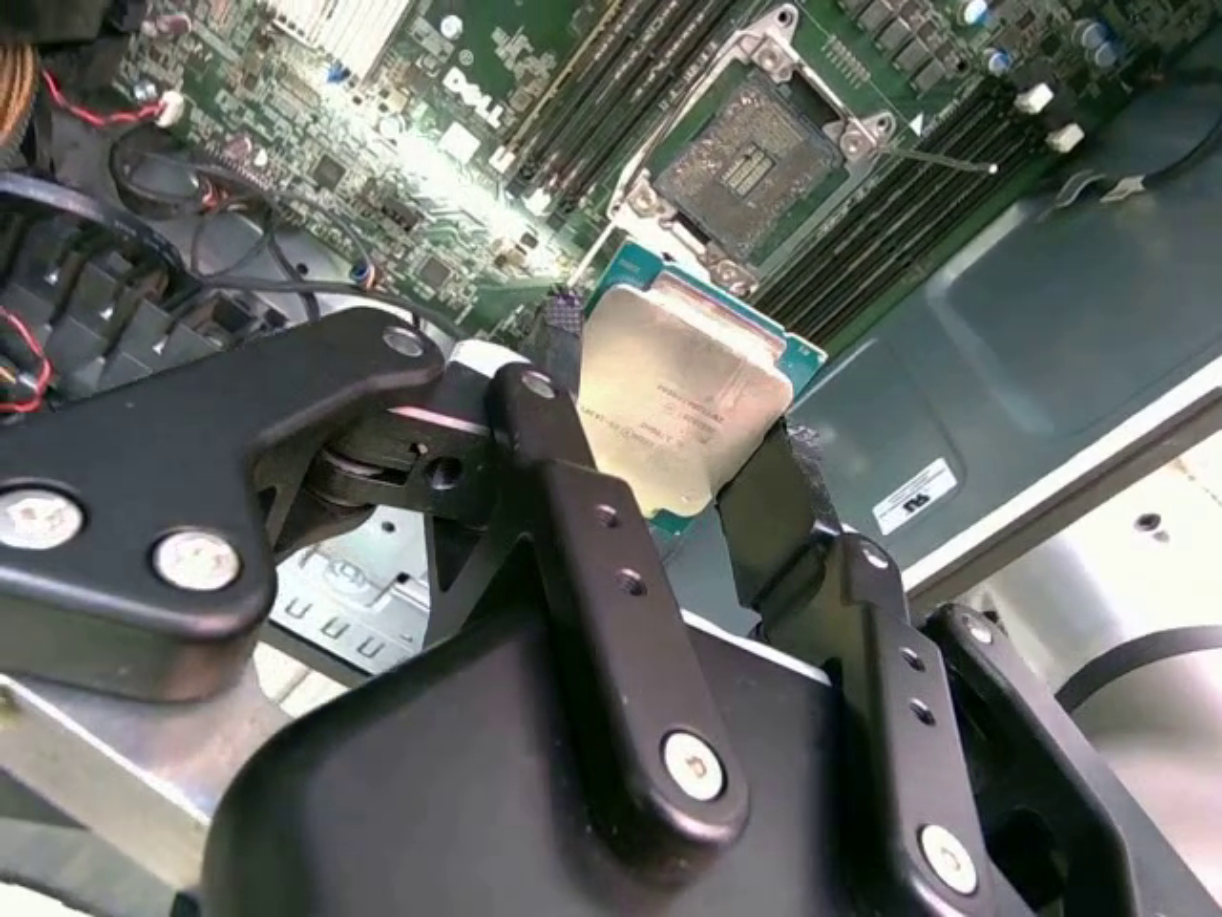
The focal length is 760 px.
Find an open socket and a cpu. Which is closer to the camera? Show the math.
Open socket: pixel (764, 163), depth ~ 30.4 cm
Cpu: pixel (678, 409), depth ~ 14.7 cm
Compare the depths: 14.7 < 30.4
Closer: cpu
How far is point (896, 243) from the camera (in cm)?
31.7
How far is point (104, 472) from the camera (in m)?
0.064
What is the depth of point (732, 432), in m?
0.150
